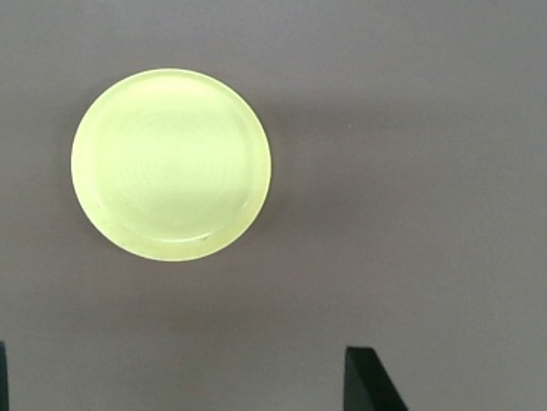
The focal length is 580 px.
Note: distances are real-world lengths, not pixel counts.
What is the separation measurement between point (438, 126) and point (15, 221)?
1.351 feet

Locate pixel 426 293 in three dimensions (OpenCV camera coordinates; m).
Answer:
(0.151, 0.086, 0.600)

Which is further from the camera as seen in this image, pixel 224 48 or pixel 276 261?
pixel 276 261

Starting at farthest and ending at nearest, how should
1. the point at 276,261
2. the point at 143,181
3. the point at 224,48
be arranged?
the point at 276,261
the point at 143,181
the point at 224,48

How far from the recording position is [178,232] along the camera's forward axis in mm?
554

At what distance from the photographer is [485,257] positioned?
59.3 centimetres

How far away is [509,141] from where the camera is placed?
556 mm

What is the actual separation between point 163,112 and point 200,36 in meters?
0.076

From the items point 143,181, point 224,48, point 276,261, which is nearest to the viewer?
point 224,48

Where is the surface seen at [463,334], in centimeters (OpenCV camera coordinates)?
(19.2, 13.0, 61.9)

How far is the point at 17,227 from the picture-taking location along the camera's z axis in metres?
0.540

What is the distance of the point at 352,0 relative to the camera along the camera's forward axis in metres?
0.499

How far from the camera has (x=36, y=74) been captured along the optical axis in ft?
1.621

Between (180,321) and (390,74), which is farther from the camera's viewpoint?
(180,321)

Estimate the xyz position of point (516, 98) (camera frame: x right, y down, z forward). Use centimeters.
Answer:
(22.3, -9.9, 54.3)

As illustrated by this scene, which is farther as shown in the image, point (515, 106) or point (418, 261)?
point (418, 261)

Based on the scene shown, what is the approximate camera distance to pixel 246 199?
21.51 inches

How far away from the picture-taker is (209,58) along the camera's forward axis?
19.85 inches

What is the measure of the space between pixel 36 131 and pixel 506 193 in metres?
0.450

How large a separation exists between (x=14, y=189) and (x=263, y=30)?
0.912ft

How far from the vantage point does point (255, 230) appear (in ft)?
1.850

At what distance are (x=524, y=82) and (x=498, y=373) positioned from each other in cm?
30.3

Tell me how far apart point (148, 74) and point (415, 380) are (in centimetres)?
41.6
